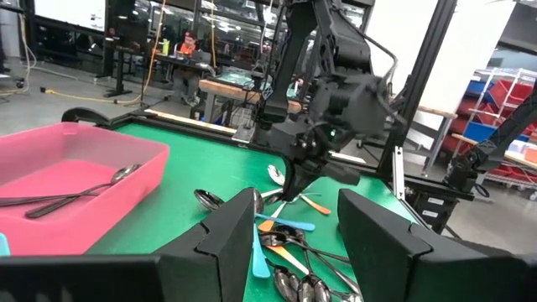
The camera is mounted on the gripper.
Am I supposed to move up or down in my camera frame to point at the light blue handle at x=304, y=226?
Down.
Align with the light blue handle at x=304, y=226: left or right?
Right.
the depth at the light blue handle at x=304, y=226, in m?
0.438 meters.
